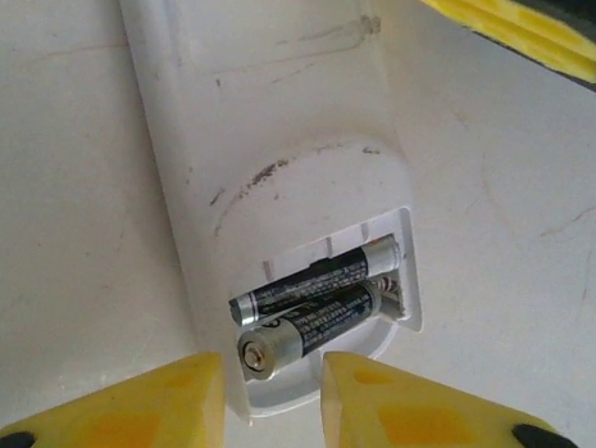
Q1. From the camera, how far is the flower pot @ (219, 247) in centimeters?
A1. can't see any flower pot

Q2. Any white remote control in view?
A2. yes

